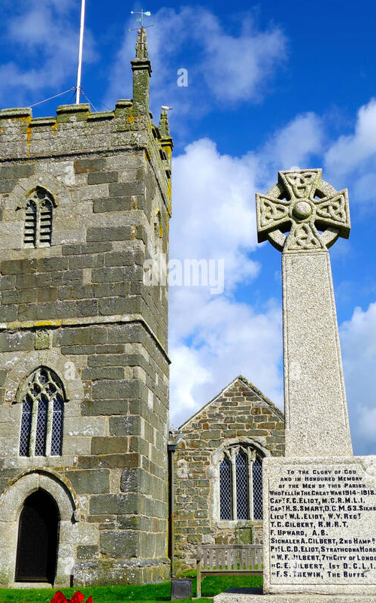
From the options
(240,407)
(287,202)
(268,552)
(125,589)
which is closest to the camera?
(268,552)

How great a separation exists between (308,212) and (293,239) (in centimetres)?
37

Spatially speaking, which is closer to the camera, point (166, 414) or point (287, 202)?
point (287, 202)

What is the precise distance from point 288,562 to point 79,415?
33.4ft

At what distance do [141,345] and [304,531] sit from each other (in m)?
10.2

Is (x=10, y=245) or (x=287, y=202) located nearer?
(x=287, y=202)

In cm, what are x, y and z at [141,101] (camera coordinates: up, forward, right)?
(528, 1825, -123)

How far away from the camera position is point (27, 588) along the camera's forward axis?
49.2 ft

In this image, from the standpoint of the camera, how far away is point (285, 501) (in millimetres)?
6630

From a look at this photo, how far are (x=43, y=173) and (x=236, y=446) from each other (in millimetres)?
10326

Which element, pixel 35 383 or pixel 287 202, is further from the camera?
pixel 35 383

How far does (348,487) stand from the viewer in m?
6.61

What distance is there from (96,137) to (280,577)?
1393 centimetres

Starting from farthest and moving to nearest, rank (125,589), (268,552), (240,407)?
(240,407)
(125,589)
(268,552)

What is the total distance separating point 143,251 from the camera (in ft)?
56.1

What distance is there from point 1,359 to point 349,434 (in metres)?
11.6

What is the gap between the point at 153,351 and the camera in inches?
709

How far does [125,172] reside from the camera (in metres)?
17.6

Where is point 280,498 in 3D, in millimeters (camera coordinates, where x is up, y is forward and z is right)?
(-1902, 6650, 890)

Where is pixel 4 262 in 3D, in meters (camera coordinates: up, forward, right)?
(1.01, 17.51, -4.66)

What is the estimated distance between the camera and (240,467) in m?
21.7

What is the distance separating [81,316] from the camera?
16.7 m

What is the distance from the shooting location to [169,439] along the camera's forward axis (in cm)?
2287
